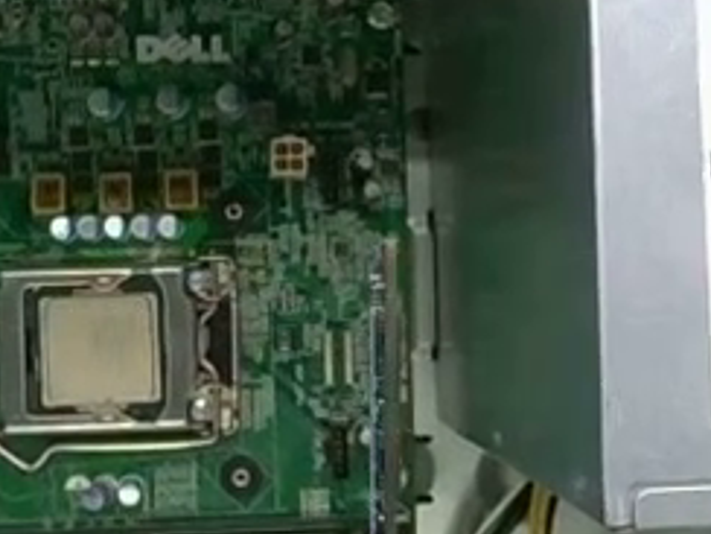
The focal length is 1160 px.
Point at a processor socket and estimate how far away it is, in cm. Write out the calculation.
Pixel: (106, 351)
Endpoints: (109, 269), (114, 441)
Size in the image = sqrt((114 - 109)**2 + (441 - 269)**2) = 172 px
Real size ~ 4.8 cm
Depth = focal length * real size / size in the image = 1160 * 4.8 / 172 = 32.4 cm
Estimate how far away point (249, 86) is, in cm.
33.1
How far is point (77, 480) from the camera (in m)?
0.324
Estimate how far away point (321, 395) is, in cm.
33.0
